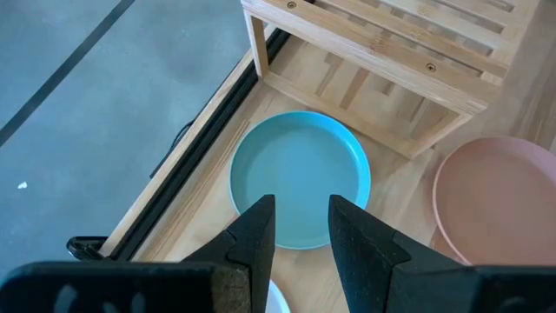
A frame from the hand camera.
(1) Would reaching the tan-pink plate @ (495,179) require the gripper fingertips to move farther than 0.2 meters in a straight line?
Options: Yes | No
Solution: Yes
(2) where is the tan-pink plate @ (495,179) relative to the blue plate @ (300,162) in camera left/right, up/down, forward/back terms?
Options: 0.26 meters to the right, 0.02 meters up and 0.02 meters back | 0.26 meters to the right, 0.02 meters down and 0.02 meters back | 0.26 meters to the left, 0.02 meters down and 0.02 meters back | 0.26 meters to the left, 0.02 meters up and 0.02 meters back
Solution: 0.26 meters to the right, 0.02 meters down and 0.02 meters back
